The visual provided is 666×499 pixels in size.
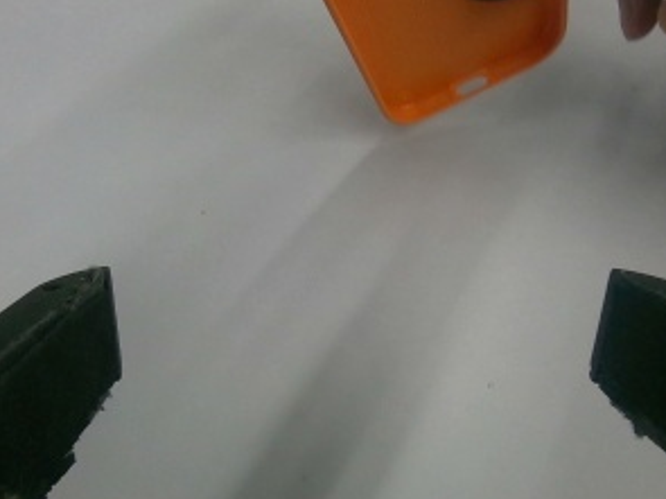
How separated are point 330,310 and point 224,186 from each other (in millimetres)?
69

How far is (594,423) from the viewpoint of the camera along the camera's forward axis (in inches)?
6.95

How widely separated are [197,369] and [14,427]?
0.361 feet

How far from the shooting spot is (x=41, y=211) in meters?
0.19

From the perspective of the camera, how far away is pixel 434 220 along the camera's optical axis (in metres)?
0.21

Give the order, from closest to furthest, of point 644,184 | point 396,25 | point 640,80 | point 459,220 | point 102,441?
point 102,441, point 396,25, point 459,220, point 644,184, point 640,80

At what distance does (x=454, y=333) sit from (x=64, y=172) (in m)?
0.17

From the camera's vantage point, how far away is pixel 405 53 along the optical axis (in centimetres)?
18.3

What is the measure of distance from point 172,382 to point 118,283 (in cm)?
4.3

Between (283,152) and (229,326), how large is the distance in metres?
0.08

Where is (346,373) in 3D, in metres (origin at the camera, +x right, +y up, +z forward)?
(0.005, -0.044, 0.173)

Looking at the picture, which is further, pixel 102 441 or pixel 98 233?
pixel 98 233

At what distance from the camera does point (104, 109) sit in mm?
212

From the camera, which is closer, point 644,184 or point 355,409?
point 355,409

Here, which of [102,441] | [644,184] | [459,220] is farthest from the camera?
[644,184]

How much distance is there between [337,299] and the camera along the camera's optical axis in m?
0.19

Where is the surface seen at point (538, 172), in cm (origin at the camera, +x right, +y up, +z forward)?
(9.3, 3.5, 22.6)

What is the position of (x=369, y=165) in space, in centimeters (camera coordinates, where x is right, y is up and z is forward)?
(1.6, 3.7, 21.6)

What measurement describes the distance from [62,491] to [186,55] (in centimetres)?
19.0

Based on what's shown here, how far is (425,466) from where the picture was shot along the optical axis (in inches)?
6.39

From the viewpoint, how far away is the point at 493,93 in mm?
247

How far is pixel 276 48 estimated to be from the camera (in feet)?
0.80

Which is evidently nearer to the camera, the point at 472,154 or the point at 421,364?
the point at 421,364
